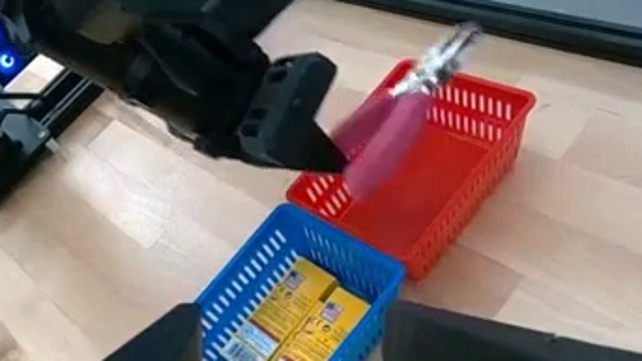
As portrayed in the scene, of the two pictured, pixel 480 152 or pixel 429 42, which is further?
pixel 429 42

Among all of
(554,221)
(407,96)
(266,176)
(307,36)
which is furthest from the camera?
(307,36)

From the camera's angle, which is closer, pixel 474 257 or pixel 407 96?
pixel 407 96

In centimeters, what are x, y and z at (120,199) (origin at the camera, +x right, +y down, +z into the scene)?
(-20.4, 1.9, 59.8)

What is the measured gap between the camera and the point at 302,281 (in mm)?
454

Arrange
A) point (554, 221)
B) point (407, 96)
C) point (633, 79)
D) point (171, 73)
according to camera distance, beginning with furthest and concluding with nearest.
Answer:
point (633, 79) → point (554, 221) → point (407, 96) → point (171, 73)

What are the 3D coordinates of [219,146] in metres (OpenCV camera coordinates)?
(-0.060, -0.020, 0.358)

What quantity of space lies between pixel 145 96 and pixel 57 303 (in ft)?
0.995

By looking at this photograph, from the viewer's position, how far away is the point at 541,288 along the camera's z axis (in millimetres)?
413

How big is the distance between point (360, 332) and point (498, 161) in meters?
0.158

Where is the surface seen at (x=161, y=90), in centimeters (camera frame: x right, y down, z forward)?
(-8.8, -4.9, 33.0)

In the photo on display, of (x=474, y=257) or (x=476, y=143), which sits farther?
(x=476, y=143)

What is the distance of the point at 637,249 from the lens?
1.349 feet

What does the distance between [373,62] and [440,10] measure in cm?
7.7

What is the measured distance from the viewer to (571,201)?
44.7cm

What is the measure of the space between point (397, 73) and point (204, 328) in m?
0.247

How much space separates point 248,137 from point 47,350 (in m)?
0.335

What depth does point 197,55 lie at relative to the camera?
0.332m

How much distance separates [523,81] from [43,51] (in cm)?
37.7

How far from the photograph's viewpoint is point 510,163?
467 millimetres

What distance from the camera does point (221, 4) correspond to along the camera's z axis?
34.6 cm

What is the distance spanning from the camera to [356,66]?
60.7 cm

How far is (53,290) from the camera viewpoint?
55.0 cm
